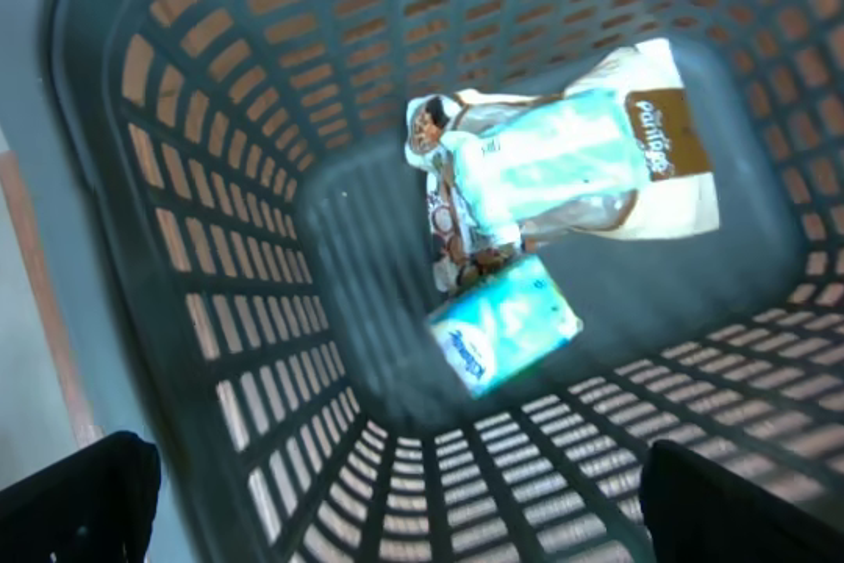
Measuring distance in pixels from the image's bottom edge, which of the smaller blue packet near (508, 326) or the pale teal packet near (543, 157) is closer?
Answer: the smaller blue packet
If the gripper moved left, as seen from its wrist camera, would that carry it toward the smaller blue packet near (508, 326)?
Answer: no
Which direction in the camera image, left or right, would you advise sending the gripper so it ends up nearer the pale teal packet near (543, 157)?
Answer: right
